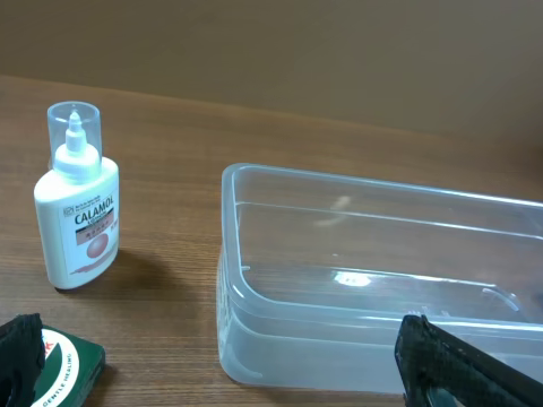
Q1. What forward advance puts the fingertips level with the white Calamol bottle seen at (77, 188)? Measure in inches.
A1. Looks like 6 in.

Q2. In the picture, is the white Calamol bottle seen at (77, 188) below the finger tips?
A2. No.

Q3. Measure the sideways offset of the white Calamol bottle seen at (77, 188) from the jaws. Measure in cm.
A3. Close to 9 cm left.

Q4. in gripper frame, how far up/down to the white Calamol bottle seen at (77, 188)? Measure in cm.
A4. Move the gripper 2 cm down.

